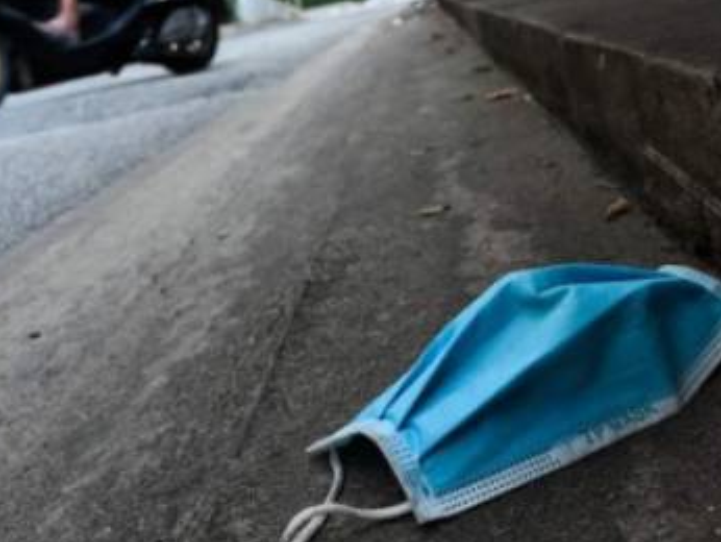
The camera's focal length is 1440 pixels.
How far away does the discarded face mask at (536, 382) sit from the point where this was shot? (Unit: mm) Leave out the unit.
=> 581
